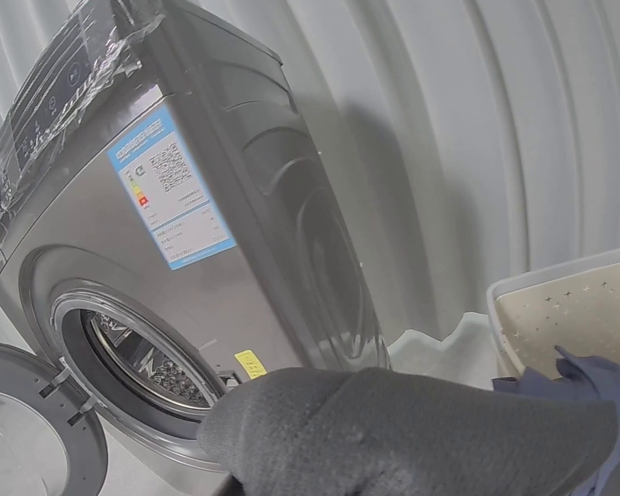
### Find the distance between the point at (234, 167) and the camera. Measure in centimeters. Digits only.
21.5

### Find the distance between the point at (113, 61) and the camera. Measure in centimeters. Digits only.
14.6

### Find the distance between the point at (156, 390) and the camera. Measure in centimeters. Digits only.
47.7

